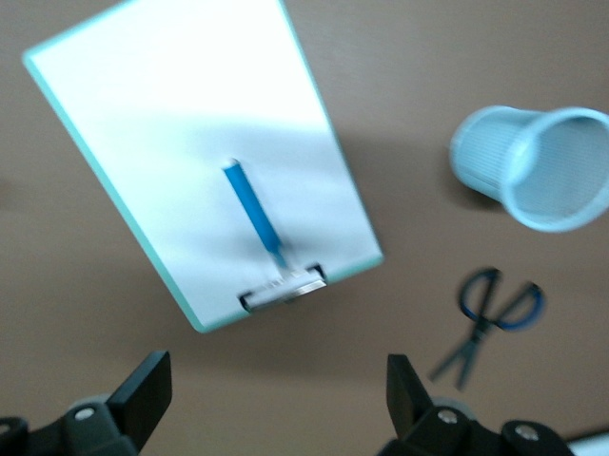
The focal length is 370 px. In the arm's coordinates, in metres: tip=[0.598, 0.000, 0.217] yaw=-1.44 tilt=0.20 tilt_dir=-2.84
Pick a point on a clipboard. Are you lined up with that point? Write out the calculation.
Clipboard: pixel (166, 89)
Going straight down, the gripper lands at: (286, 222)
Error right in the picture: about -0.103 m
Error up in the picture: about 0.127 m
Picture right, in the arm's axes = (cos(yaw), sin(yaw)) = (cos(-1.44), sin(-1.44)) = (0.130, -0.991)
Picture up, in the arm's axes = (-sin(yaw), cos(yaw)) = (0.991, 0.130)
Move = error right * picture right + error up * picture up = -0.103 * (0.130, -0.991) + 0.127 * (0.991, 0.130) = (0.112, 0.119) m
Goal = tip + move = (0.598, 0.000) + (0.112, 0.119) = (0.710, 0.119) m
Distance to move = sqrt(0.112^2 + 0.119^2) = 0.163 m
Lined up (within 0.02 m)? 0.163 >= 0.02, so no
